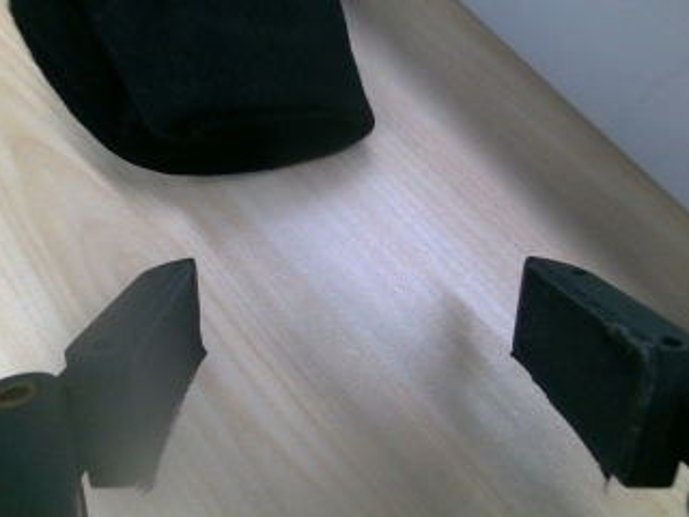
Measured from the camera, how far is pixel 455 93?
0.144 m

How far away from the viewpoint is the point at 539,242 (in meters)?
0.134

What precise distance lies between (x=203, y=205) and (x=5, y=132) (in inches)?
2.69

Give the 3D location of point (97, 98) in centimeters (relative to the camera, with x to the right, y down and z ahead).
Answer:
(-6.0, -3.9, 11.0)

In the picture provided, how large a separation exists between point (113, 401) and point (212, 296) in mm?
65

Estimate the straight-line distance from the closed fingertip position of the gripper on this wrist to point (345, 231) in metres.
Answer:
0.025

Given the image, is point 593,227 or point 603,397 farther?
point 593,227

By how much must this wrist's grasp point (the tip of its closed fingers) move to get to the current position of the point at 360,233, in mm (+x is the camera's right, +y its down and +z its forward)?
(3, -13, 21)

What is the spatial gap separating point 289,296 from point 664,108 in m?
0.105

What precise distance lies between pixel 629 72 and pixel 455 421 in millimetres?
97

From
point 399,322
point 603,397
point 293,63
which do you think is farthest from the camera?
point 399,322

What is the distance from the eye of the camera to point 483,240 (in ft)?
0.440

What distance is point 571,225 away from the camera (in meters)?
0.136

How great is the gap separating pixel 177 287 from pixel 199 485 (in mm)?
62

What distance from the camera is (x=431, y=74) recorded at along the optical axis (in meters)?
0.146

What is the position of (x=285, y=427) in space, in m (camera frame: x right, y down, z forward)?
(-0.015, 0.044, 0.120)

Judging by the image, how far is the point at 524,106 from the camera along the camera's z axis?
5.66 inches

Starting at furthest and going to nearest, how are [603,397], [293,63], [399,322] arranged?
[399,322], [293,63], [603,397]

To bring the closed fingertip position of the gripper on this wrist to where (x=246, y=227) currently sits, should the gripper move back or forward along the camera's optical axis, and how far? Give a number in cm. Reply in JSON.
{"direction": "forward", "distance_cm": 2.0}

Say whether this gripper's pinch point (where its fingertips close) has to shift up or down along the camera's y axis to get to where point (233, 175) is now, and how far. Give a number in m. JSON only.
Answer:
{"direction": "up", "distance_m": 0.031}

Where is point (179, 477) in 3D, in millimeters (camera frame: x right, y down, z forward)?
(-42, 56, 117)

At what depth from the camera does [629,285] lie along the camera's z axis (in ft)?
0.434

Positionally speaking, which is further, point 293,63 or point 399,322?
point 399,322

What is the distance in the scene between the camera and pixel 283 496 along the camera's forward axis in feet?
0.382

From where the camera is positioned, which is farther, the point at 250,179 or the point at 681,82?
the point at 250,179

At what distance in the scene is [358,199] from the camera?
5.34 inches

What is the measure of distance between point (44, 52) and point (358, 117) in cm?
7.7
